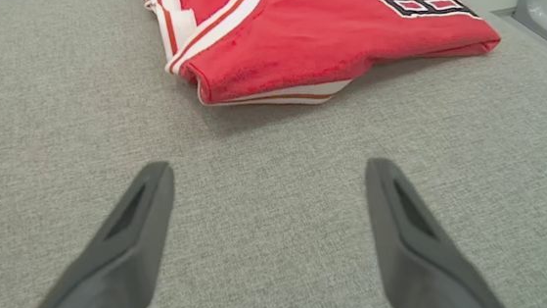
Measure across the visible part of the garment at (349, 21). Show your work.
Physical span ≈ 21.1 cm
Edge pixels: (161, 27), (479, 17)
Span in pixels = √((479 − 161)² + (27 − 17)²) = 318 px
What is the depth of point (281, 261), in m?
0.208
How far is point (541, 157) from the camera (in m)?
0.255
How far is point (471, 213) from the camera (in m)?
0.227
